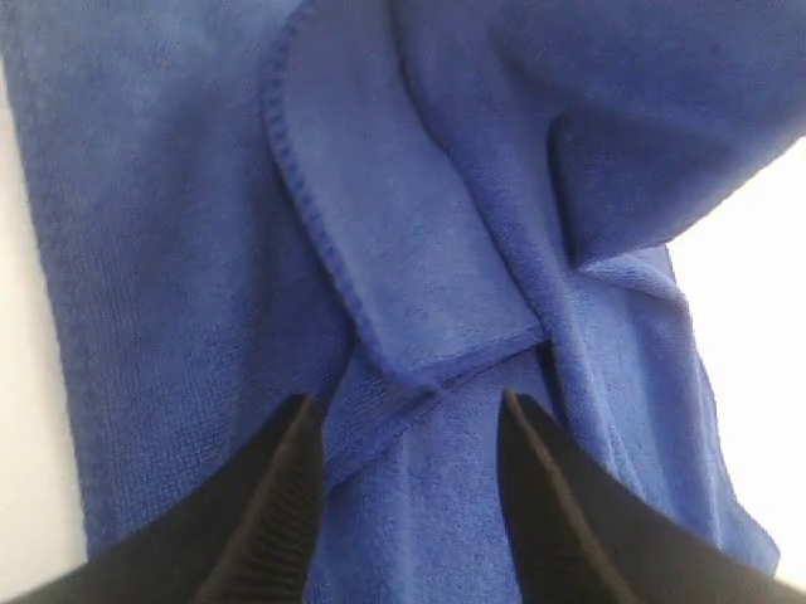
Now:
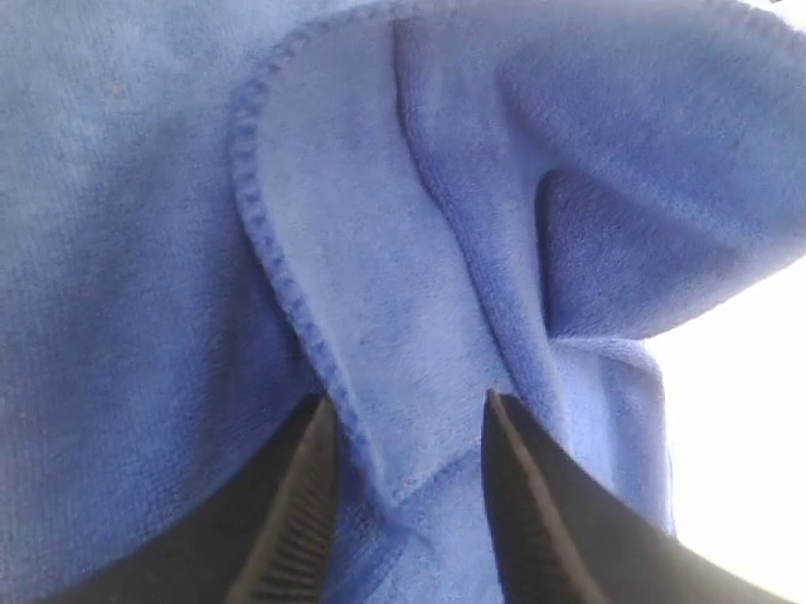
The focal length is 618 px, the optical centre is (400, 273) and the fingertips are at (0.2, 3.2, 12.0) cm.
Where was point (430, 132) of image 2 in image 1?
[430, 87]
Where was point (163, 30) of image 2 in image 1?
[197, 18]
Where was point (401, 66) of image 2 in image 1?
[399, 33]
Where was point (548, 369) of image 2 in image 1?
[555, 285]
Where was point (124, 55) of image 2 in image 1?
[169, 38]
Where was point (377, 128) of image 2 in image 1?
[383, 87]
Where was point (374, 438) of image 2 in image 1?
[393, 328]
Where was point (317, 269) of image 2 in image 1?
[339, 203]
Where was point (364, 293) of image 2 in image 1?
[380, 221]
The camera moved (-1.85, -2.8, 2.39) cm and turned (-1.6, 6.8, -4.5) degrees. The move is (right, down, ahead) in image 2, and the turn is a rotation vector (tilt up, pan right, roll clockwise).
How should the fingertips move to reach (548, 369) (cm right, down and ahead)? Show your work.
Match in image 1: (555, 285)
Lens distortion: small
With the camera's turn undone = (555, 285) rotated by (1.6, -6.8, 4.5) degrees = (478, 277)
Parallax in y = 277 − 369 = -92 px
Pixels from centre = 277 − 273 = 4 px
Depth = (focal length × move down − pixels from centre × move ahead) ÷ parallax = (618 × (-2.8) − 4 × 2.39) ÷ (-92) = (-1730.4 − 9.56) ÷ (-92) = -1739.96 ÷ (-92) = 18.9 cm
Right of the camera = (x − centre x) × depth ÷ focal length = (548 − 400) × 18.9 ÷ 618 = 4.5 cm
Down from the camera = (y − centre y) × depth ÷ focal length = (369 − 273) × 18.9 ÷ 618 = 2.9 cm
Offset = (right, down, depth) − fingertips = (4.5, 2.9, 18.9) − (0.2, 3.2, 12.0) = (4.3, -0.3, 6.9) cm
Would the fingertips close on that exact spot? no
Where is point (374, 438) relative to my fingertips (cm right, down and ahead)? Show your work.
Match in image 1: (393, 328)
Lens distortion: small
With the camera's turn undone = (393, 328) rotated by (1.6, -6.8, 4.5) degrees = (316, 307)
Parallax in y = 307 − 438 = -131 px
Pixels from centre = 307 − 273 = 34 px
Depth = (focal length × move down − pixels from centre × move ahead) ÷ parallax = (618 × (-2.8) − 34 × 2.39) ÷ (-131) = (-1730.4 − 81.26) ÷ (-131) = -1811.66 ÷ (-131) = 13.8 cm
Right of the camera = (x − centre x) × depth ÷ focal length = (374 − 400) × 13.8 ÷ 618 = -0.6 cm
Down from the camera = (y − centre y) × depth ÷ focal length = (438 − 273) × 13.8 ÷ 618 = 3.7 cm
Offset = (right, down, depth) − fingertips = (-0.6, 3.7, 13.8) − (0.2, 3.2, 12.0) = (-0.8, 0.5, 1.8) cm
Would the fingertips close on that exact spot? no
